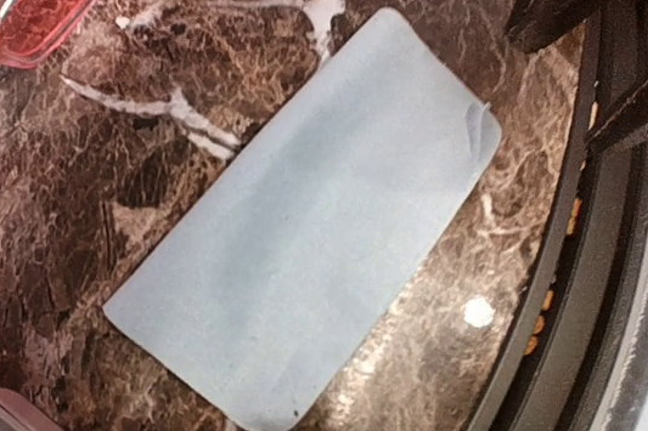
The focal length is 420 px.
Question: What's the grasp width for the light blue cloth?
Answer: 6 cm

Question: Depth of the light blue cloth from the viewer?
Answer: 12 cm

